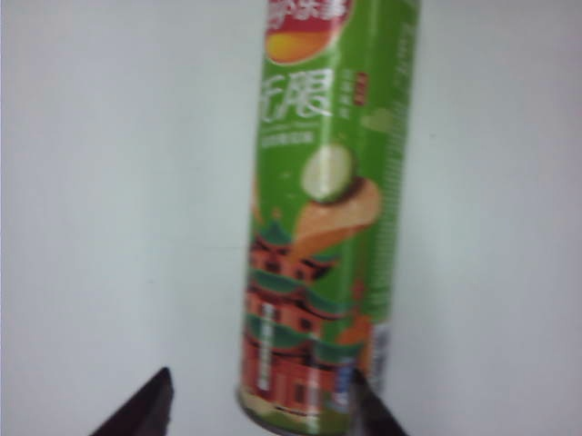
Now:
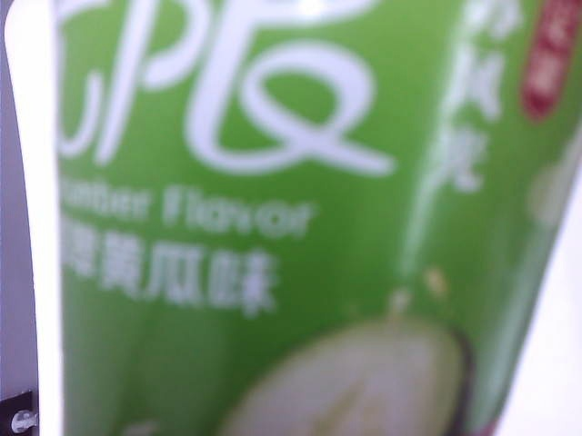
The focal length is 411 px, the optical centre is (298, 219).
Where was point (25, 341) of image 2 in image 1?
out of view
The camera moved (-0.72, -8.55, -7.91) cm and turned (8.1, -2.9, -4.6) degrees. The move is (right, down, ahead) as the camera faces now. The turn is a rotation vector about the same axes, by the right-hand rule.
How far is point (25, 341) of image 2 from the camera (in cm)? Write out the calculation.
Match in image 1: out of view, so can't triangulate
Depth ≈ 77.3 cm
